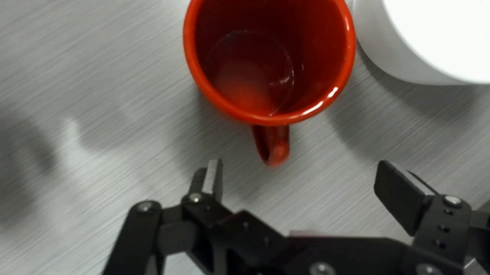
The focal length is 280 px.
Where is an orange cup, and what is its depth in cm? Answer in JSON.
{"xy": [245, 72], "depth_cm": 22.0}
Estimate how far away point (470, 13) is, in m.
0.17
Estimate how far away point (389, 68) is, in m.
0.20
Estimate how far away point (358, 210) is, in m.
0.24
